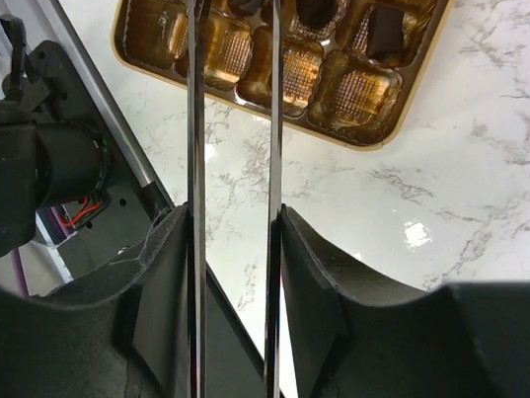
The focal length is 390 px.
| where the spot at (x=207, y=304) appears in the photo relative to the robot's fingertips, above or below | below |
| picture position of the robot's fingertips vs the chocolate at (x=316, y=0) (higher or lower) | lower |
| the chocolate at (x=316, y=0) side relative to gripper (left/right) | right |
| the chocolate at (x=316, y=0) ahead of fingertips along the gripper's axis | 13.1 centimetres |
